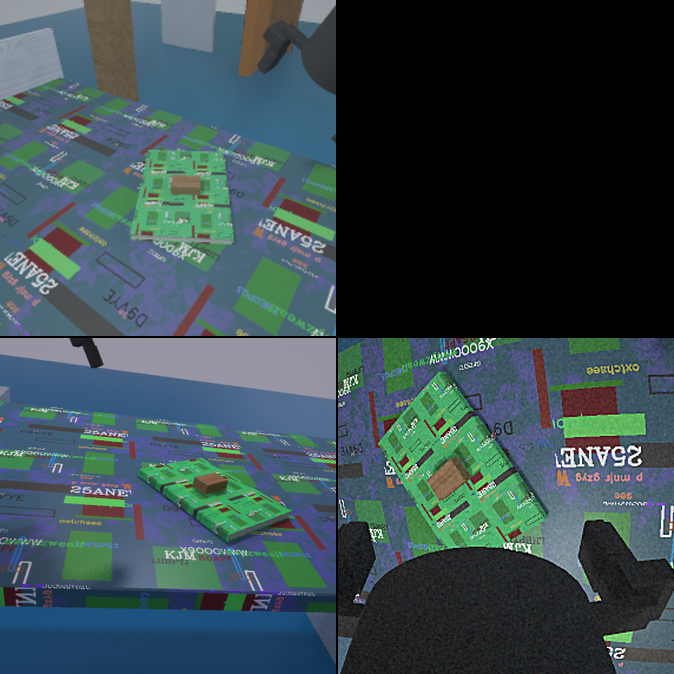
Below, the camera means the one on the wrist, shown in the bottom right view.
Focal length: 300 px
the book at <464, 437> range from camera:
33 cm.
the block at <449, 478> to the spot at <636, 408> dist:
21 cm.
estimated depth of the spot at <492, 467>:
32 cm.
the spot at <492, 467> → the book at <464, 437> length:
5 cm.
lens-to-block at <449, 478> distance:
33 cm.
the spot at <424, 416> distance to camera:
34 cm.
the spot at <636, 408> vs the spot at <424, 536> closest:
The spot at <636, 408>.
